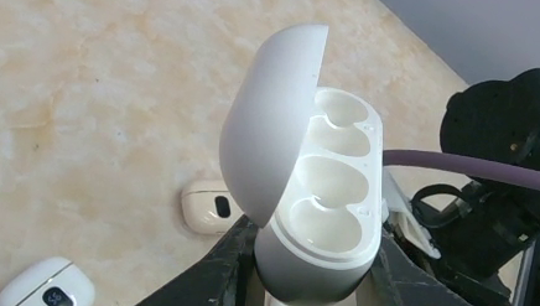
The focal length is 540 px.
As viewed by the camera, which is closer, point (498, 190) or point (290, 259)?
point (290, 259)

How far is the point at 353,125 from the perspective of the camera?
0.422 ft

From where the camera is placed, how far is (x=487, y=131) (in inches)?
11.28

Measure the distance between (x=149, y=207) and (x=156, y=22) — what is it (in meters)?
0.21

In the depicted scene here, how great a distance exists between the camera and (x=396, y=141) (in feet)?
2.06

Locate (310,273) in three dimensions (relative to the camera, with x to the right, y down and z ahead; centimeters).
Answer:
(0.8, 2.3, 10.2)

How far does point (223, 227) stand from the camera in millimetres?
425

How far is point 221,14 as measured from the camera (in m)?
0.59

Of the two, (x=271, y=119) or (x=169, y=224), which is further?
(x=169, y=224)

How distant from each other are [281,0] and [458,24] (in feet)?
1.05

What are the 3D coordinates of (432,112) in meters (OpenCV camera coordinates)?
(0.219, -0.055, 0.704)

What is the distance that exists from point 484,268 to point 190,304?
320mm

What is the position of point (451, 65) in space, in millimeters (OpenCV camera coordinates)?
(299, -144, 860)

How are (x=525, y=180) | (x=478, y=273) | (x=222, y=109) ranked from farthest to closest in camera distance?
(x=222, y=109)
(x=478, y=273)
(x=525, y=180)

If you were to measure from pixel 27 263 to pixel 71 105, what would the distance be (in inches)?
5.36

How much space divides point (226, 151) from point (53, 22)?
1.392ft

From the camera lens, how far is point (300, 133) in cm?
10.6

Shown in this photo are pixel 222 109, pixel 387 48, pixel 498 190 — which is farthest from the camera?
pixel 387 48

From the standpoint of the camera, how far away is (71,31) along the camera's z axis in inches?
18.94

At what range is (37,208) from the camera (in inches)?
15.01

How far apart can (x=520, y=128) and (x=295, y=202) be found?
0.21m

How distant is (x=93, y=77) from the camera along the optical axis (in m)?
0.47

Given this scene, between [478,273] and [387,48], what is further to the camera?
[387,48]
